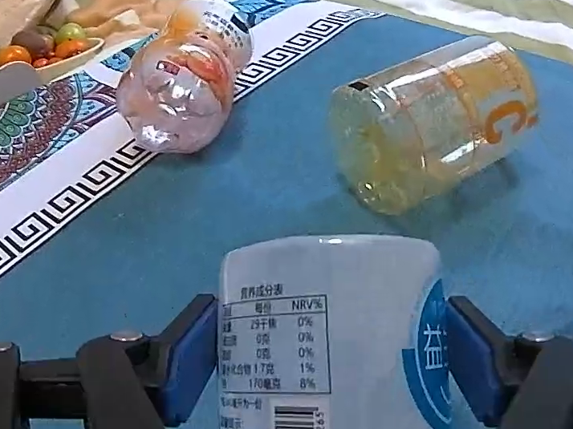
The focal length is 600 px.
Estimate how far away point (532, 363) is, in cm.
9.5
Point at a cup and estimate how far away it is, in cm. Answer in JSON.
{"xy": [334, 345], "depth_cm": 11.4}
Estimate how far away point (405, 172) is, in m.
0.244
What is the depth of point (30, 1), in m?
0.874
